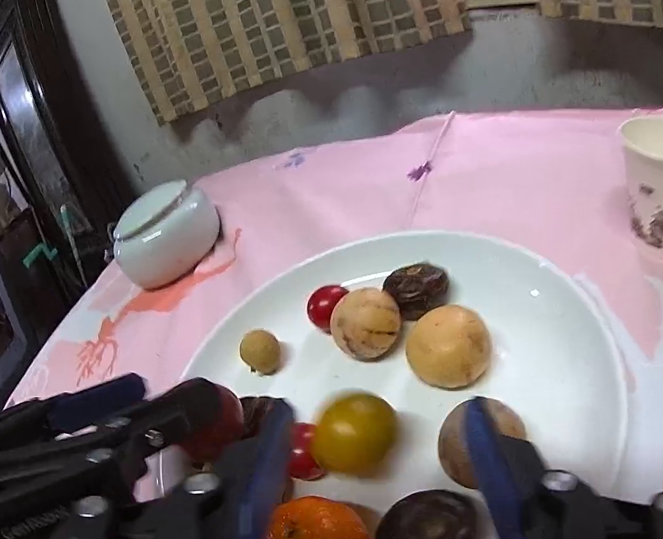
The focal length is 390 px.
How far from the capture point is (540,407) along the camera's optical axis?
0.162 metres

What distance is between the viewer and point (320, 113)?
3.222 ft

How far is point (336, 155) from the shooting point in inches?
19.89

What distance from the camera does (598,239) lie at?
231mm

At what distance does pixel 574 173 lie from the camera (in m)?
0.294

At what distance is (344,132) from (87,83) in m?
1.025

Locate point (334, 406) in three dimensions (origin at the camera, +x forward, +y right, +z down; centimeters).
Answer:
(16.8, 0.0, 6.1)

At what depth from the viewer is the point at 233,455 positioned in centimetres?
8.8

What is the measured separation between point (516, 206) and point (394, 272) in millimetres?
126

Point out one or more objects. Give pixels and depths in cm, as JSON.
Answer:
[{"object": "yellow-orange fruit", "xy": [355, 434], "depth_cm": 15.6}]

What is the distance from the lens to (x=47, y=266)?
4.767 ft

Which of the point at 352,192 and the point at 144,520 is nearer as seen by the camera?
the point at 144,520

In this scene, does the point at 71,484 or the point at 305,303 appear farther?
the point at 305,303

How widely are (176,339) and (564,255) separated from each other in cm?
32.1

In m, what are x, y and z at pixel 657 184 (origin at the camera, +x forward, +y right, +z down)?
(0.169, 0.189, -0.057)

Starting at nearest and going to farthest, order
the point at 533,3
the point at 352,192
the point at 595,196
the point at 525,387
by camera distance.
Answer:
the point at 525,387 → the point at 595,196 → the point at 352,192 → the point at 533,3

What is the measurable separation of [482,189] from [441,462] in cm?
24.6

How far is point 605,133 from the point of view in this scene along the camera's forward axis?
32.0 centimetres
